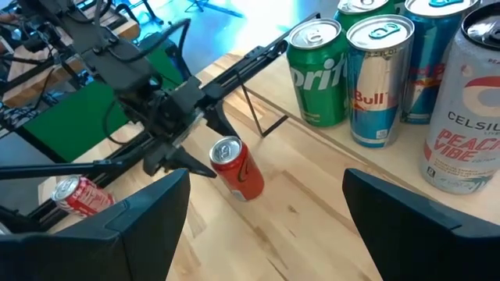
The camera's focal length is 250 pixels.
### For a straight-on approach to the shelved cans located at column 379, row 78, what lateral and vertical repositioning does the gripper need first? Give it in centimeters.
10 right, then 3 up

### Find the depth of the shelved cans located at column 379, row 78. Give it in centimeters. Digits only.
22

